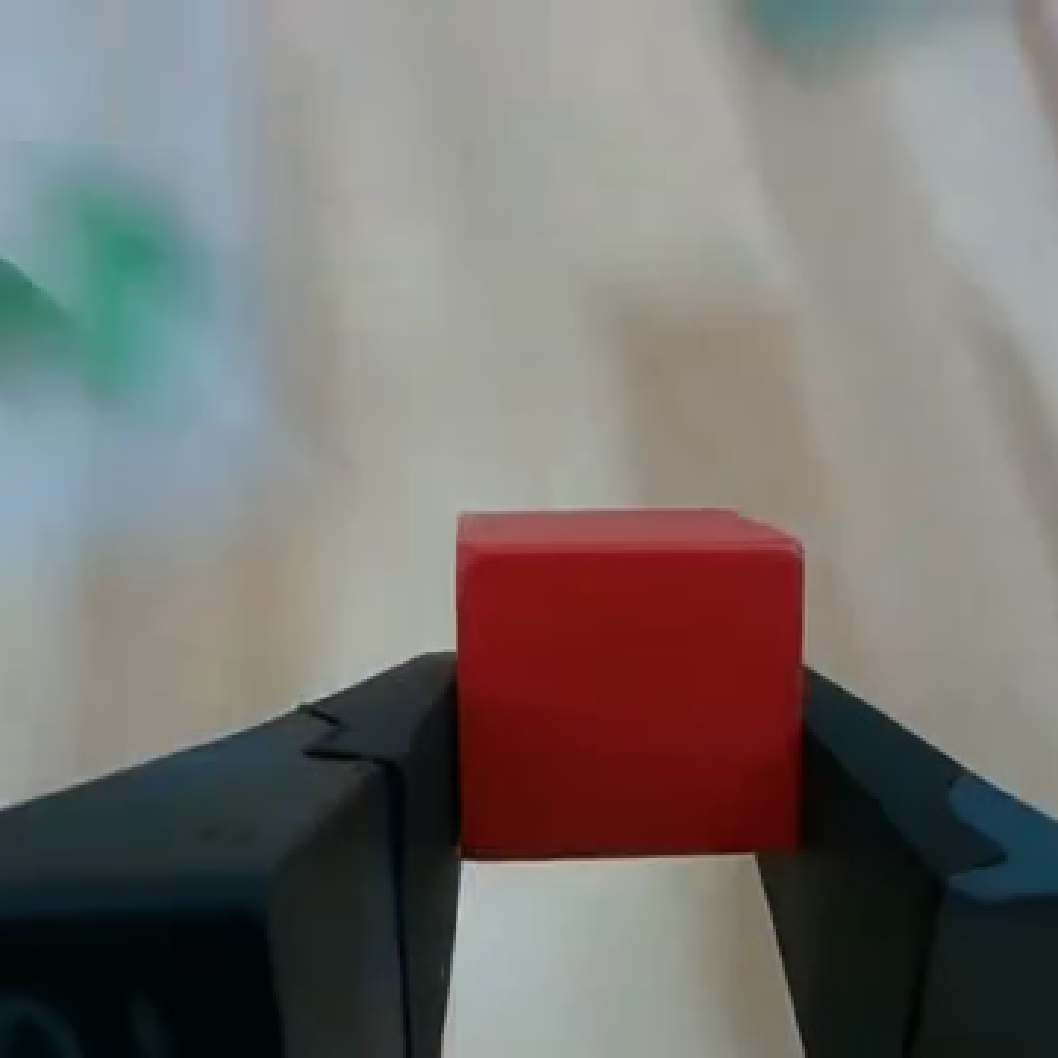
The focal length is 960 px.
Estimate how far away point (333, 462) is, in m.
0.26
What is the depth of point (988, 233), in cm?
23.2
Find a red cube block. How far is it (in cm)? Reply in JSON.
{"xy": [630, 606], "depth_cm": 8.7}
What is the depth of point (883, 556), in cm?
21.4
